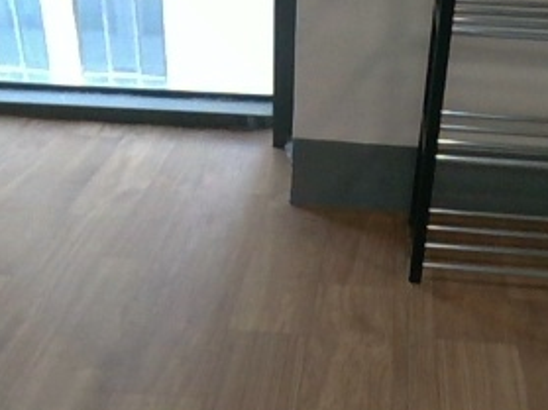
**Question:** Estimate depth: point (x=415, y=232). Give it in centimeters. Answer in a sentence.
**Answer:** The distance from the camera to point (x=415, y=232) is 112.1 centimeters.

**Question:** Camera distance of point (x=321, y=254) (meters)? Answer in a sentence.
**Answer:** From the viewpoint of this photo, point (x=321, y=254) is 1.177 meters away.

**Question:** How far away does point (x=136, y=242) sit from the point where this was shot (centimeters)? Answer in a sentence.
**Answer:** Seen from the camera, point (x=136, y=242) lies at a depth of 121.6 centimeters.

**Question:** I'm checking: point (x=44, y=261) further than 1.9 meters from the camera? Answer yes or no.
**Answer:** no

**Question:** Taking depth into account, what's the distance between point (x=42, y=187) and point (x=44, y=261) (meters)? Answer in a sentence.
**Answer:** Taking depth into account, point (x=42, y=187) and point (x=44, y=261) are 0.270 meters apart.

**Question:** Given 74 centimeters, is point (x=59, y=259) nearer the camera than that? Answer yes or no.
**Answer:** no

